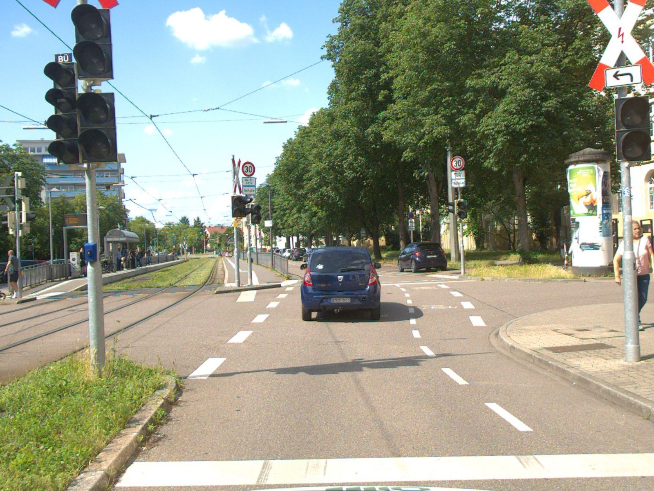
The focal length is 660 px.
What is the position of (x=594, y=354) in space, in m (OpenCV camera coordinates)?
(3.52, 1.36, 8.61)

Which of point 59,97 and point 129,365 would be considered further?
point 129,365

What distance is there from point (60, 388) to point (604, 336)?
7.69m

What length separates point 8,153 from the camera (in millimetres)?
65775

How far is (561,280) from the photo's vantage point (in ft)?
72.2

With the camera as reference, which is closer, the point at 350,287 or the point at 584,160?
the point at 350,287

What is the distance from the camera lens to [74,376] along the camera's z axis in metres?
7.64

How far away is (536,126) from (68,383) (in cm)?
2288

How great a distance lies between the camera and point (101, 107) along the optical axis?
7.36 m

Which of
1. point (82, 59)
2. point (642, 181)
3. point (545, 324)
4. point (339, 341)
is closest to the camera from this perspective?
point (82, 59)

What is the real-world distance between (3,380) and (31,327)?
6.52 m

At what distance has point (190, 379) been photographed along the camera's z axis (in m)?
7.88

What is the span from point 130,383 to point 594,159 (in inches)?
799

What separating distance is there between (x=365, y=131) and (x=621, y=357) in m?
28.9

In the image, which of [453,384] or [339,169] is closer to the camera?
[453,384]

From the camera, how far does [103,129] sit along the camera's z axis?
7352 mm

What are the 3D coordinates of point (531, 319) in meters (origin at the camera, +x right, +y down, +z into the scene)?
(3.98, 1.38, 12.77)

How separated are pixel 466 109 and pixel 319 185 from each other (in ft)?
85.3

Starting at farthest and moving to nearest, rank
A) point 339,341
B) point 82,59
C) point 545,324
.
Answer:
point 545,324 > point 339,341 > point 82,59

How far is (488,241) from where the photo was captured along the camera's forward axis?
251 ft

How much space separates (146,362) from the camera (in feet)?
29.1

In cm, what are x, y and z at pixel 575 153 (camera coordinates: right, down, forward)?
(891, -313, 2342)

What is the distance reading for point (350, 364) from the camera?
8758 mm
